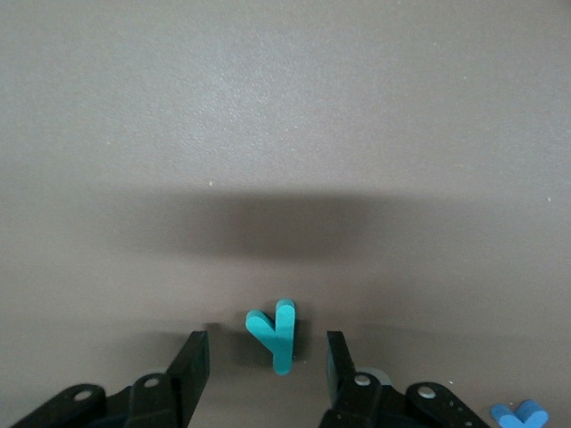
**Question:** Quick one: depth of the point at (286,340)?
**Answer:** About 15.8 centimeters

**Question:** Based on this photo, what's the distance between the point at (175,288) and the point at (447,262)?
**Answer:** About 12.9 centimeters

**Question:** What's the depth of the point at (175,288) in this frame?
**Answer:** About 16.1 centimeters

**Question:** What's the distance to the point at (542,234) from the camera position?
**Answer:** About 16.2 centimeters

**Question:** What's the camera depth reading for the point at (461,122)?
**Answer:** About 15.2 centimeters

